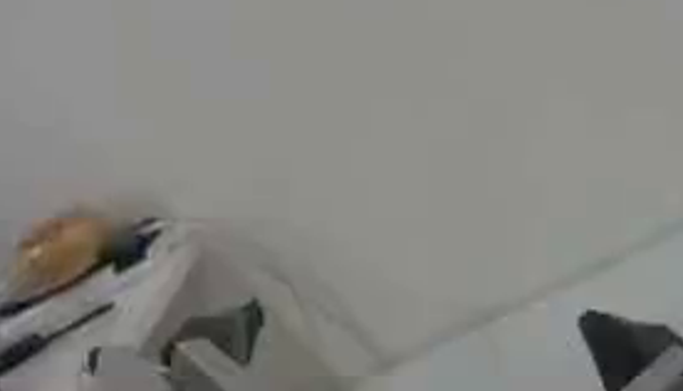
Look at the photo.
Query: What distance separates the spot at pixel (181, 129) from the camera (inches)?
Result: 29.2 inches.
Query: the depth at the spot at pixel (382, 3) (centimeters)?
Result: 67.7 centimeters.
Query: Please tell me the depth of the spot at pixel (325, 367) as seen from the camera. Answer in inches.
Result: 32.1 inches.
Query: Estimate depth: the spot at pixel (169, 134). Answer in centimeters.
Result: 74.4 centimeters.
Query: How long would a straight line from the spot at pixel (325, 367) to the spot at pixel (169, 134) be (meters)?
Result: 0.272 meters.
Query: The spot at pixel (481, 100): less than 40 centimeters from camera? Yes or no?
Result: No.
